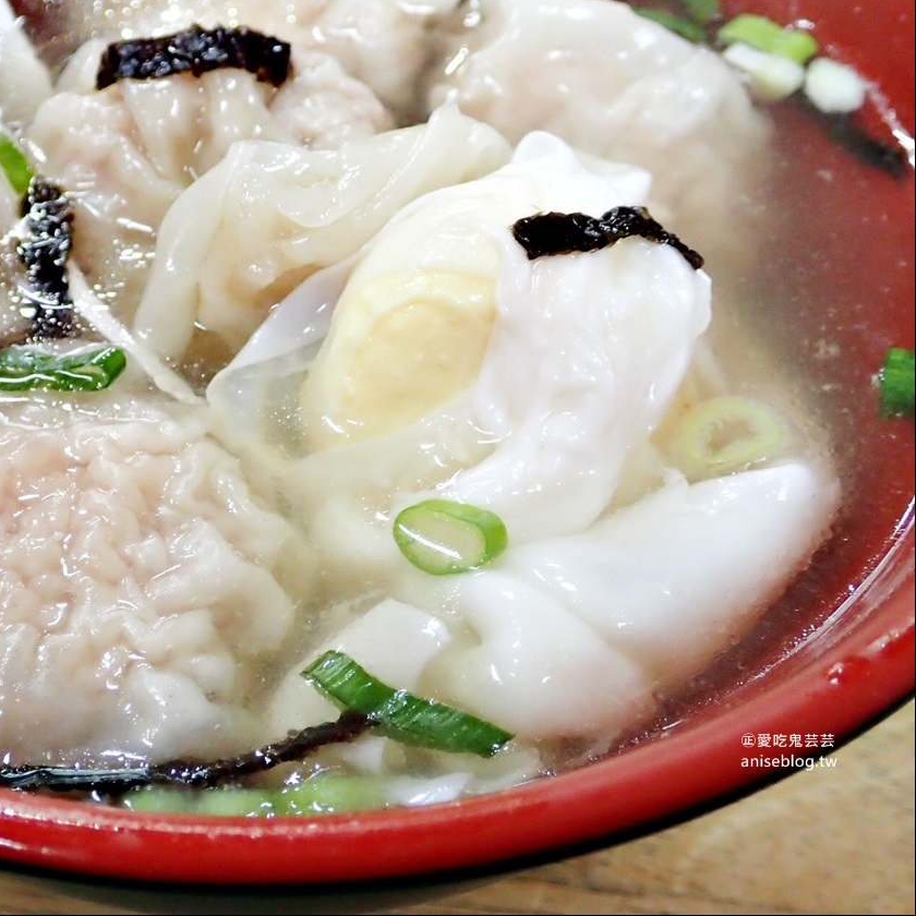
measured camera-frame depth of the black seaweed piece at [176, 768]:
0.18 m
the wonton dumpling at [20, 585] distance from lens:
0.20 m
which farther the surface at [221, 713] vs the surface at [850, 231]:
the surface at [850, 231]
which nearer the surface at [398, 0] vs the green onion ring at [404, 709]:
the green onion ring at [404, 709]
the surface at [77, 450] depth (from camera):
0.20 m
